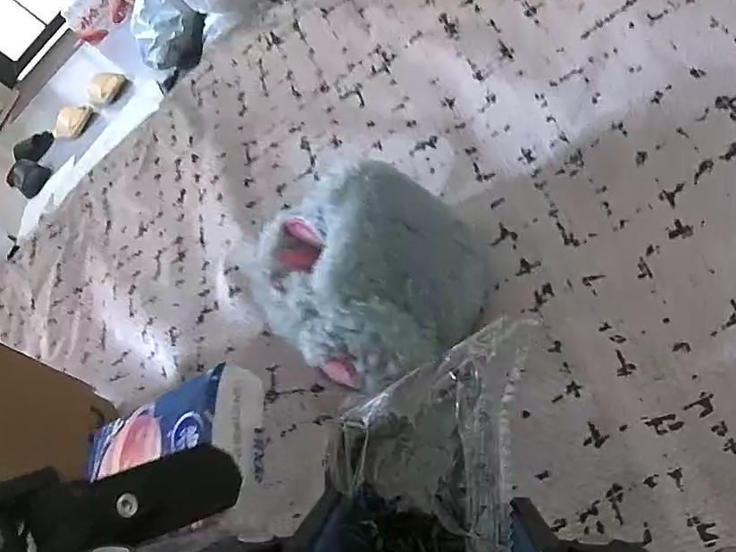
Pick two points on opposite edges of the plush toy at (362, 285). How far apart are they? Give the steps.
Actual size: about 7.9 cm
Endpoints: (297, 351), (446, 202)
Size in pixels = sqrt((446 - 297)^2 + (351 - 202)^2) = 211 px
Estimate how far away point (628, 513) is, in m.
0.195
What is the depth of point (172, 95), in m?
0.484
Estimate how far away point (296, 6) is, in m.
0.433
